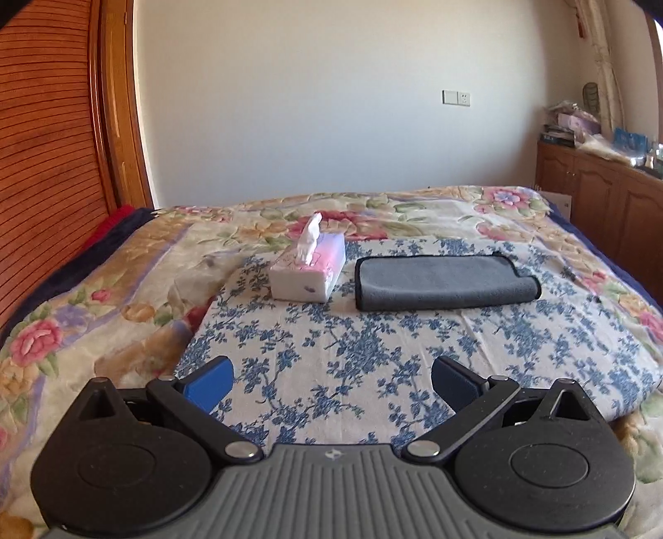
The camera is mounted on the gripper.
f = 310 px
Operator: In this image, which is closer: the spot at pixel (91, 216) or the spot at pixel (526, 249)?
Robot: the spot at pixel (526, 249)
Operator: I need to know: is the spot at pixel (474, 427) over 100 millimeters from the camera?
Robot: no
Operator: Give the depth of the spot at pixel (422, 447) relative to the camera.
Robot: 61 millimeters
